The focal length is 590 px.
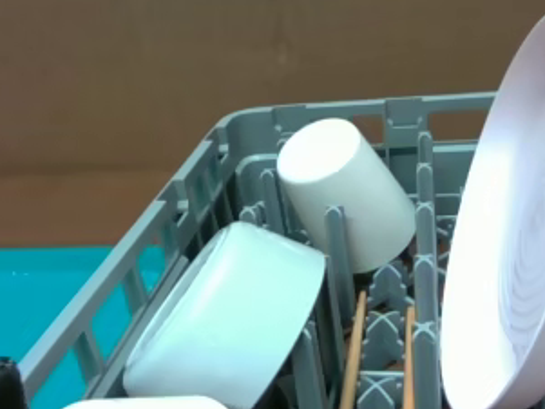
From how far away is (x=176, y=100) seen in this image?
0.654 metres

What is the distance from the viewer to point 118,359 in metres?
0.308

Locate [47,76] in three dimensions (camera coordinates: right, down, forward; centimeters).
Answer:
(-25.6, -14.7, 68.0)

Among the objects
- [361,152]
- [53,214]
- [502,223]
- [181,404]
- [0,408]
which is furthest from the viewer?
[53,214]

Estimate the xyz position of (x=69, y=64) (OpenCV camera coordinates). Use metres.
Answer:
(-0.227, -0.158, 0.665)

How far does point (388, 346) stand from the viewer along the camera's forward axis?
351 millimetres

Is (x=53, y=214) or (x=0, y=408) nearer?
(x=0, y=408)

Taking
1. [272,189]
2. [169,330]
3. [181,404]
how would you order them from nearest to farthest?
[181,404], [169,330], [272,189]

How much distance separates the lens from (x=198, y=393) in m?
0.247

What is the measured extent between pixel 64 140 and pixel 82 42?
0.129 m

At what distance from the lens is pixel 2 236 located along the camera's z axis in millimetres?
598

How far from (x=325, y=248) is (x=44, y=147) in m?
0.477

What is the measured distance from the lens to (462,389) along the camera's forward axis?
0.266 meters

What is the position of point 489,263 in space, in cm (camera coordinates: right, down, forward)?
(12.0, 3.2, 31.9)

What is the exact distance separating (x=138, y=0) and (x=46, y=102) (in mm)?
178

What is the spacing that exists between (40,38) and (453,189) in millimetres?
478

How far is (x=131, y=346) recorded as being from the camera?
316 millimetres

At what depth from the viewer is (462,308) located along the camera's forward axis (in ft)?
1.046

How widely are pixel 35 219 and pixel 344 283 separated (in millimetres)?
385

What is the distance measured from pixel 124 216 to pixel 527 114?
411mm

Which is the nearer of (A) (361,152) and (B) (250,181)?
(A) (361,152)

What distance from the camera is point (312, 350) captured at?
25.7cm
